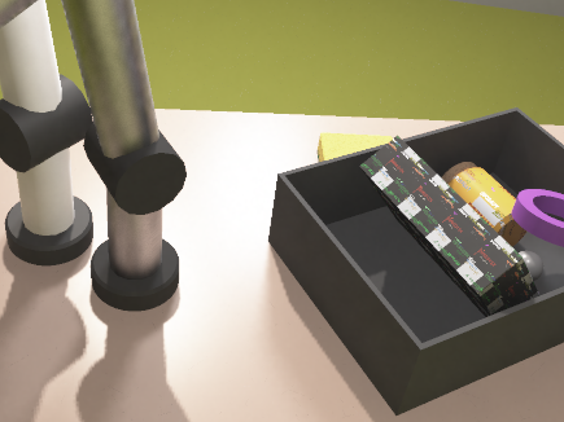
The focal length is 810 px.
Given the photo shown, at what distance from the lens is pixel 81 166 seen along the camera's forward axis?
116.5 centimetres

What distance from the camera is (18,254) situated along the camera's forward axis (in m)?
1.01

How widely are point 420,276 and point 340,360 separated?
185mm

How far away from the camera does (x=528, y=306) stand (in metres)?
0.90

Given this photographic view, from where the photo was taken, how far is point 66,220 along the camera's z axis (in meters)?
1.01

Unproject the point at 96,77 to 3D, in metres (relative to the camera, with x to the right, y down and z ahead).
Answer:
(-0.177, -0.128, 0.761)

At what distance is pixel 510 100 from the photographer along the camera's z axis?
9.302 ft

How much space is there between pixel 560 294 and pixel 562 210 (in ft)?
0.64

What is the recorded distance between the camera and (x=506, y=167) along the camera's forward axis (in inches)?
48.53

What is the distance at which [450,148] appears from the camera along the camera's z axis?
3.804ft

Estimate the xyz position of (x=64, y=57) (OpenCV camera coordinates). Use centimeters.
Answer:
(-75.0, -52.9, 273.0)

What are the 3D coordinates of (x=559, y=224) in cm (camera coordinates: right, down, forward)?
(33.6, 1.6, 100.2)

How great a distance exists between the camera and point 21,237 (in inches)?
39.35

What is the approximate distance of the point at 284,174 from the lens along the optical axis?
101.7 centimetres
